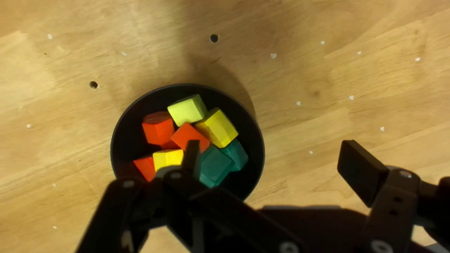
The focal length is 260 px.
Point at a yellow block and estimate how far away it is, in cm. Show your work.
Location: (214, 127)
Edges: (206, 116), (229, 142)
Apparent size = √((229 − 206)² + (142 − 116)²) = 35 px
True size ≈ 4.3 cm
Distance from the camera = focal length × true size / apparent size = 260 × 4.3 / 35 = 31.9 cm
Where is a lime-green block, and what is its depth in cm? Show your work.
Location: (188, 111)
Edges: (172, 117), (203, 104)
Apparent size = √((203 − 172)² + (117 − 104)²) = 34 px
True size ≈ 4.0 cm
Distance from the camera = focal length × true size / apparent size = 260 × 4.0 / 34 = 30.6 cm
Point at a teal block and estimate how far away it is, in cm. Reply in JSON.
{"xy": [233, 150], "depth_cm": 31.5}
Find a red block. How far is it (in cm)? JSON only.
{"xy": [186, 134], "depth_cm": 29.6}
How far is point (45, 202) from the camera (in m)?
0.367
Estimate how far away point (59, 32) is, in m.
0.296
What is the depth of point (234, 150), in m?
0.315
